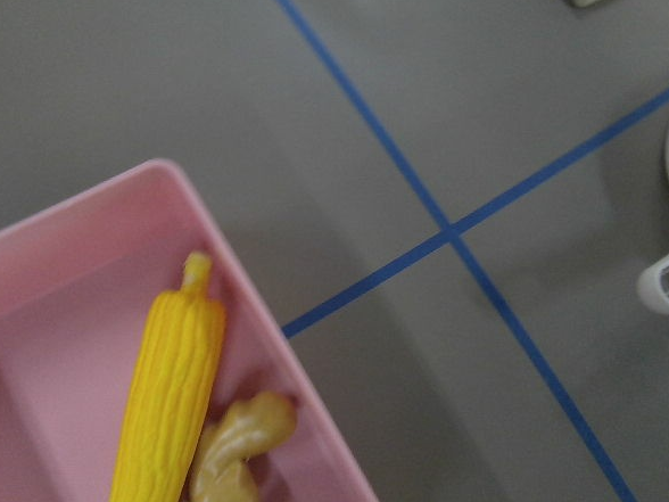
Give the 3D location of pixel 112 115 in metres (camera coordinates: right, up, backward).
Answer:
(-0.169, 0.103, -0.402)

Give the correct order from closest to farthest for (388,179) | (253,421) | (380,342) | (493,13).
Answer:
1. (253,421)
2. (380,342)
3. (388,179)
4. (493,13)

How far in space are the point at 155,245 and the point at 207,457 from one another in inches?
5.95

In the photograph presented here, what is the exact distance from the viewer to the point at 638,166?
0.444 meters

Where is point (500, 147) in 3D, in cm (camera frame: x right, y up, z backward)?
(13.5, 8.5, -43.3)

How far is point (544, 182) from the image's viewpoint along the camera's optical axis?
16.97 inches

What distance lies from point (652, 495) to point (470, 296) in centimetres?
19.7

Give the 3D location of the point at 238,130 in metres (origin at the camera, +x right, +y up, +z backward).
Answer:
(-0.075, 0.094, -0.410)

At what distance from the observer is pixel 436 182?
42.0 cm

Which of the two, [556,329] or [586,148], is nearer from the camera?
[556,329]

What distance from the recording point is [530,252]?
0.417 m

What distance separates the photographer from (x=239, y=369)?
0.370 metres

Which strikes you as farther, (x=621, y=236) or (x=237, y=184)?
(x=621, y=236)

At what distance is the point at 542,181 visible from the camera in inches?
16.95

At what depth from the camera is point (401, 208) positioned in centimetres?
41.2

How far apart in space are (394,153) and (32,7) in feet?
1.006

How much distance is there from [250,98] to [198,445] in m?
0.258

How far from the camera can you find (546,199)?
1.405 feet

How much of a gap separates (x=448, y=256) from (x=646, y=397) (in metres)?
0.185

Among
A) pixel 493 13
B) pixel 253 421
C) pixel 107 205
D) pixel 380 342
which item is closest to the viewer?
pixel 107 205

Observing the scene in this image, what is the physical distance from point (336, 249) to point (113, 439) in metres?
0.202

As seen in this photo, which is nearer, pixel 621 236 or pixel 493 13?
pixel 621 236

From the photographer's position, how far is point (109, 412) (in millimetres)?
358
